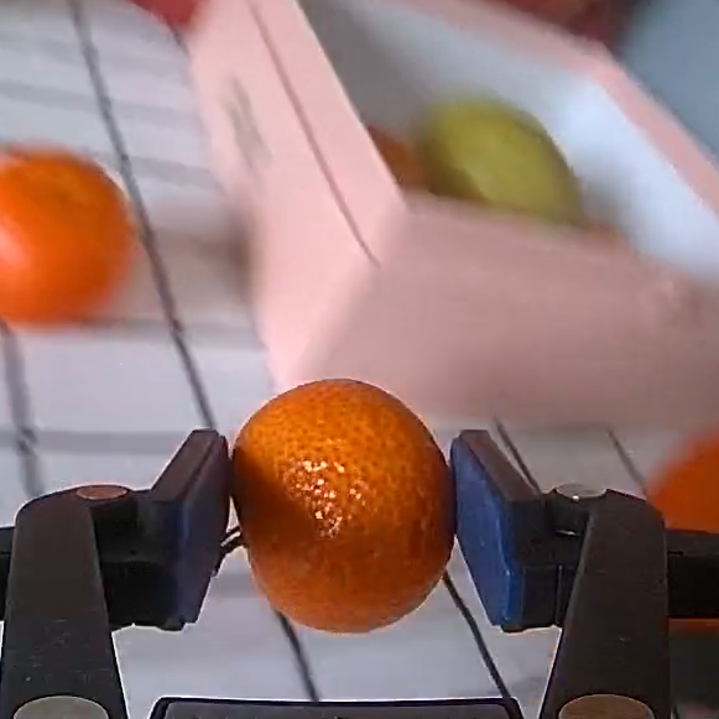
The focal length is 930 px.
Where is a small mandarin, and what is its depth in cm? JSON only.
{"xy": [343, 506], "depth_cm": 12.2}
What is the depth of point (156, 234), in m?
0.280
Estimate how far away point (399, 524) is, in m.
0.122
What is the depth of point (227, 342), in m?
0.253
